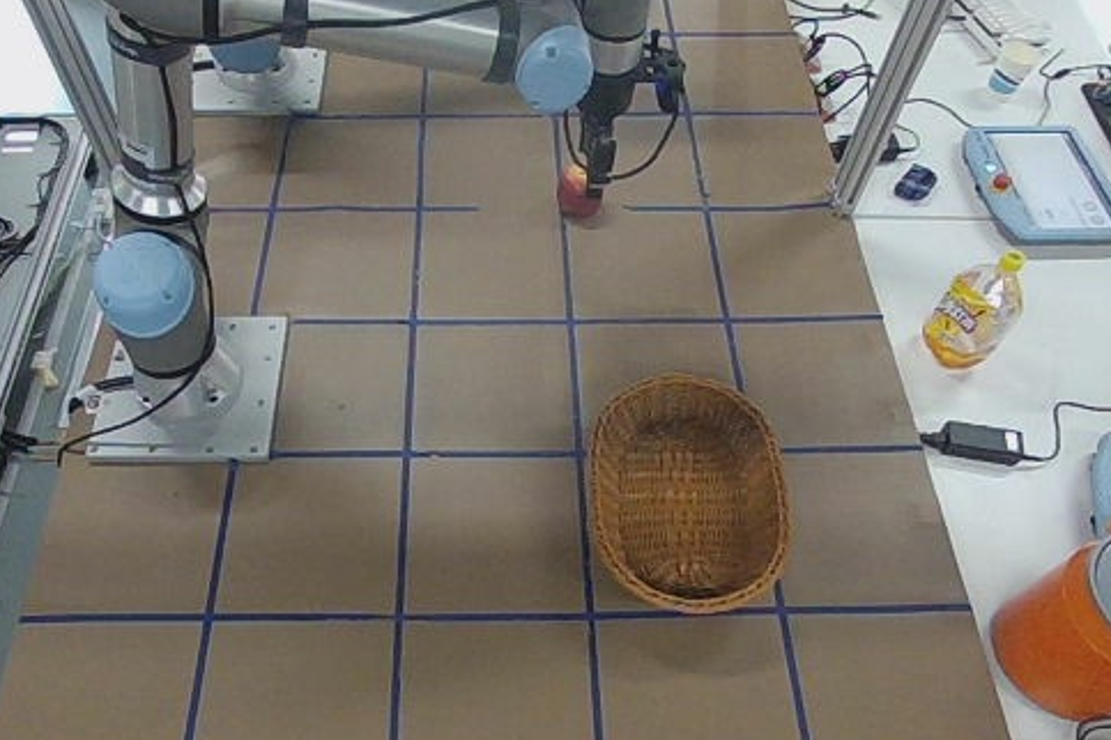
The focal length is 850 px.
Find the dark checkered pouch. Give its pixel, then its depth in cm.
(916, 182), 152.0 cm
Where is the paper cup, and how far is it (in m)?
(1006, 76), 1.647 m
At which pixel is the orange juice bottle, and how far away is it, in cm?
(976, 313), 126.2 cm
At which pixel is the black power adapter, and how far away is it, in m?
(994, 442), 1.254 m
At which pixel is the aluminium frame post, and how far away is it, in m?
(935, 1), 1.101 m
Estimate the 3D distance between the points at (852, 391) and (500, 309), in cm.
53.2
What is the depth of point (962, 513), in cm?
121.6
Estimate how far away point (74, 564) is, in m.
1.10
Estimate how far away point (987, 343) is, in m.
1.32
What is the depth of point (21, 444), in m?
2.14
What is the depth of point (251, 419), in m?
1.19
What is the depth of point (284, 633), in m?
1.05
